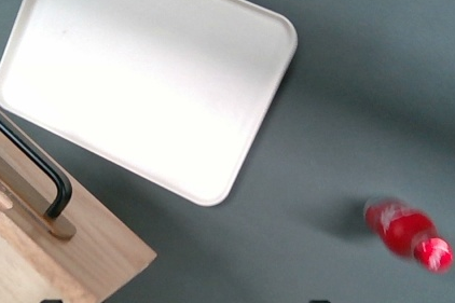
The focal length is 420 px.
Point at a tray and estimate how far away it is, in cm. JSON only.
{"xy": [143, 63], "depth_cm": 57.2}
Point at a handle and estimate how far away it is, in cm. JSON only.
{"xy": [8, 132], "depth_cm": 31.9}
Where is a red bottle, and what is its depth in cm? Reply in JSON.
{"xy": [408, 233], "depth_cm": 39.9}
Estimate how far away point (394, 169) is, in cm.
52.7
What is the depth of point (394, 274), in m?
0.534
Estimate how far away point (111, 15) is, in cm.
57.6
